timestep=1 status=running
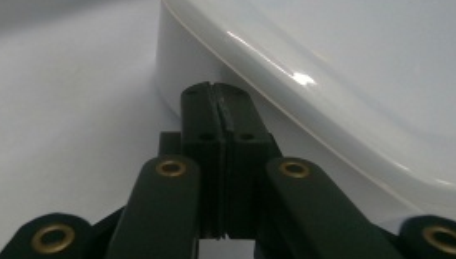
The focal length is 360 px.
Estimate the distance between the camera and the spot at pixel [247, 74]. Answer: 105 millimetres.
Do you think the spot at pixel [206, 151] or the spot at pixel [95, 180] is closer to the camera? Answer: The spot at pixel [206, 151].
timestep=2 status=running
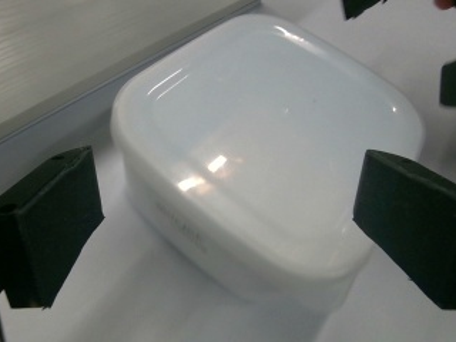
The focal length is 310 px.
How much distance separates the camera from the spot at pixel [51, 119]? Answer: 179 millimetres.
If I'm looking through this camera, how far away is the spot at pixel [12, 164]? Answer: 158 millimetres.
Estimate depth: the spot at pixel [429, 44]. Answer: 339 millimetres.
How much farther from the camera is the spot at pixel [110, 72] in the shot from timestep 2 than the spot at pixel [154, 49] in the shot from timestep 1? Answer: 35 millimetres.
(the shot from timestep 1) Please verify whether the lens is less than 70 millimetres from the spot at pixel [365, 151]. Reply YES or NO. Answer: NO.
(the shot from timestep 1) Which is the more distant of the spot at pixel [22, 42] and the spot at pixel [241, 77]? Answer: The spot at pixel [22, 42].
